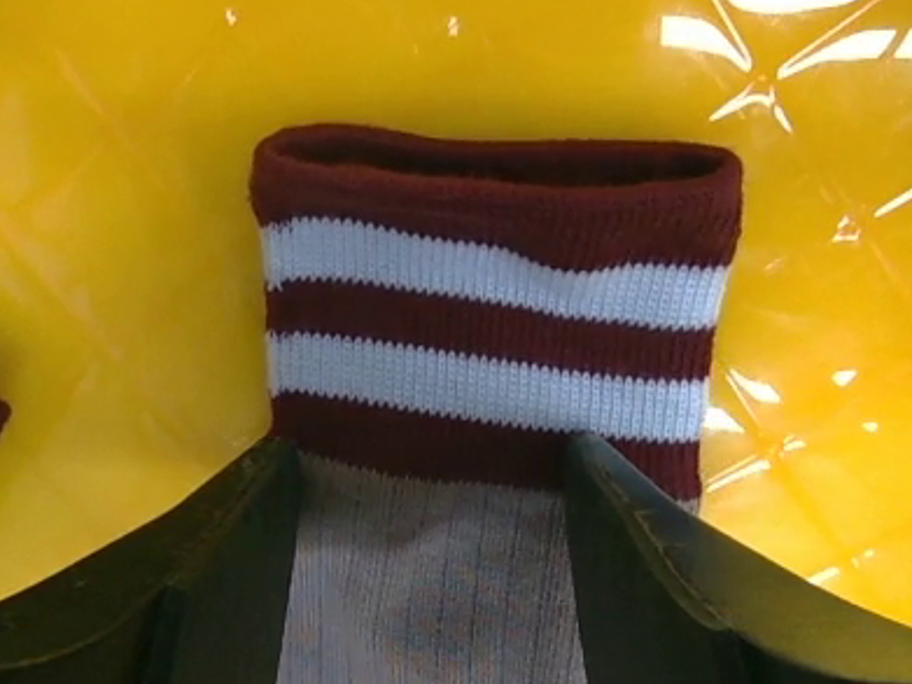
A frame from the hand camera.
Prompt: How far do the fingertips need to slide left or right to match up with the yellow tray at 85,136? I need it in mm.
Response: left: 53 mm

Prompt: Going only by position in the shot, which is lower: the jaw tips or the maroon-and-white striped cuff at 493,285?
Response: the jaw tips

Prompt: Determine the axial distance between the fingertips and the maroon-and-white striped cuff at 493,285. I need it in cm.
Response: 1.1 cm

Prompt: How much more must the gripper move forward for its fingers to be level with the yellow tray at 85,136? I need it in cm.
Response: 3.3 cm

